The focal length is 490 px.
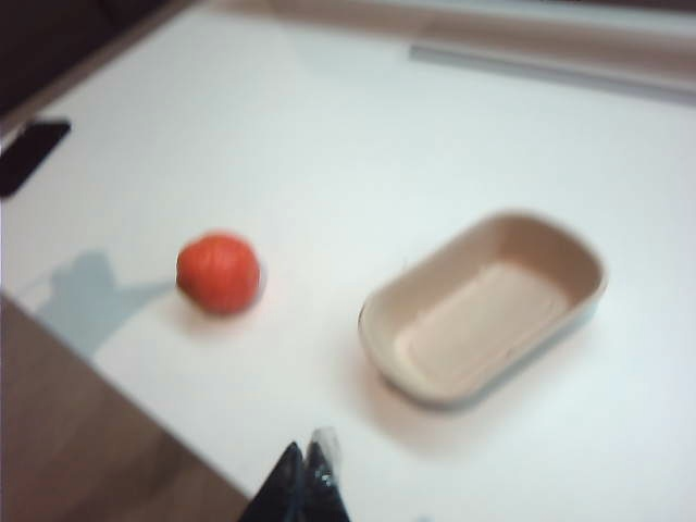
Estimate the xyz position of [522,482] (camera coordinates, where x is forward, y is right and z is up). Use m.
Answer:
(0.334, 0.113, -0.150)

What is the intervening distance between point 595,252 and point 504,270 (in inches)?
3.18

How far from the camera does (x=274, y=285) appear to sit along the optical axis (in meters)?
0.485

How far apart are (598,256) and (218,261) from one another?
0.306m

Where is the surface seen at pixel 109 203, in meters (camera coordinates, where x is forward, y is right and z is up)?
(0.623, -0.307, 0.070)

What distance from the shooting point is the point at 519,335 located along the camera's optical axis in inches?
15.56

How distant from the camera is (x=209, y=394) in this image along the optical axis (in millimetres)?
426

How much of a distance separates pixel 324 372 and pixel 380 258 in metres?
0.124

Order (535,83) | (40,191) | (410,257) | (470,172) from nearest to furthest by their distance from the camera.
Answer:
(410,257), (470,172), (535,83), (40,191)

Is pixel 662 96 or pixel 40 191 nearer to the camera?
pixel 662 96

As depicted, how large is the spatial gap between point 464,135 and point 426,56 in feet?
0.588

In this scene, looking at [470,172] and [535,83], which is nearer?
[470,172]

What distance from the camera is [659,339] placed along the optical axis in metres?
0.372

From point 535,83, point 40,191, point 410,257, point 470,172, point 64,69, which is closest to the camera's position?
point 410,257

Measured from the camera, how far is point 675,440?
0.329 meters

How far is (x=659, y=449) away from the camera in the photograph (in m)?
0.328

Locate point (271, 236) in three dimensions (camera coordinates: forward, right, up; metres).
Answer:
(0.527, -0.089, 0.024)

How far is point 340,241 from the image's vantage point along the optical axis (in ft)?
1.642

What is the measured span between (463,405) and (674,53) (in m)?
0.489

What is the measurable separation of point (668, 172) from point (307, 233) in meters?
0.352

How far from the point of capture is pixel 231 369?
43.6 cm

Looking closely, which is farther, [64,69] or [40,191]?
[64,69]

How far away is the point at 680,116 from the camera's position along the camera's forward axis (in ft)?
1.658
